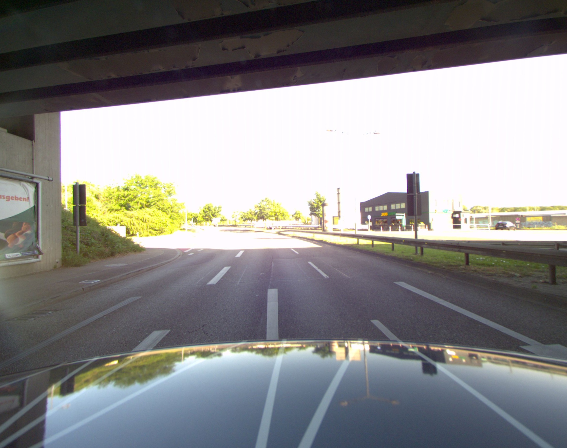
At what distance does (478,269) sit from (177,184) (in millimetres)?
61315

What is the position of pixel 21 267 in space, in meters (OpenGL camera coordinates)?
(-8.21, -1.38, -7.10)

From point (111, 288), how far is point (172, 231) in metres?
46.0

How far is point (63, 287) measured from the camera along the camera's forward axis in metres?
6.37

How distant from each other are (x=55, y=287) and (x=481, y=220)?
100705 mm

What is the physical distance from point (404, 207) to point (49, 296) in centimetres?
5077

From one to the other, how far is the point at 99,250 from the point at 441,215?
49.9 meters

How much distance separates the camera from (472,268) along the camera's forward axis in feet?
23.2

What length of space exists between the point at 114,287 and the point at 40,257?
2.82 m

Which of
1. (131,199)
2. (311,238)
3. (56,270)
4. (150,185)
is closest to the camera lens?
(56,270)

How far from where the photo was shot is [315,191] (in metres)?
55.7

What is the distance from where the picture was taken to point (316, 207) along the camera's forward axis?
181 ft

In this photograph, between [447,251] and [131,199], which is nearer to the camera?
[447,251]

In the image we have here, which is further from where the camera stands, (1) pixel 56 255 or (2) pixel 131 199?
(2) pixel 131 199

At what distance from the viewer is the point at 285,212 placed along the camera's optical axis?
50.9m

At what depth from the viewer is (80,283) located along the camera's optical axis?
6774 mm

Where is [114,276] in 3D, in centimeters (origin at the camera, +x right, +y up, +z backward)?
(-582, -182, -780)

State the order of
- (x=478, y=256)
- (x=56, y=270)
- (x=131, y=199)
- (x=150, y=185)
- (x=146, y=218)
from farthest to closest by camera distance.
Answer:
(x=150, y=185)
(x=131, y=199)
(x=146, y=218)
(x=56, y=270)
(x=478, y=256)

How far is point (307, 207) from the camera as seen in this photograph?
56.9 m

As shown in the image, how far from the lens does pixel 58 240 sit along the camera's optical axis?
842 cm

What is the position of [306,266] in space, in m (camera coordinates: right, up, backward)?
(0.96, -1.73, -9.06)

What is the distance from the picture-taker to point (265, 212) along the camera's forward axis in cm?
6268

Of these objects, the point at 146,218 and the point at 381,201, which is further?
the point at 381,201
